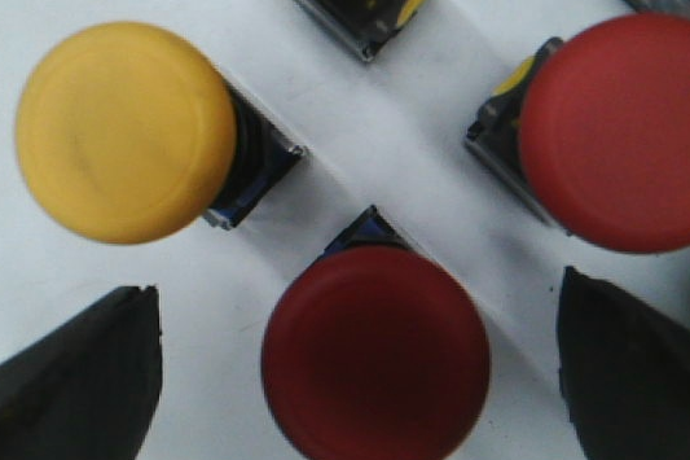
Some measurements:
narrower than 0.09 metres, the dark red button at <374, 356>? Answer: Yep.
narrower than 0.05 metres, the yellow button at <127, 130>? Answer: Yep.
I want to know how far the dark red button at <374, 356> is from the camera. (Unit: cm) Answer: 10.5 centimetres.
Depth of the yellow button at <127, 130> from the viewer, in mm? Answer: Roughly 107 millimetres from the viewpoint.
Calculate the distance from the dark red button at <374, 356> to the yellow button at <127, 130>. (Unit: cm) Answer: About 5.6 centimetres.
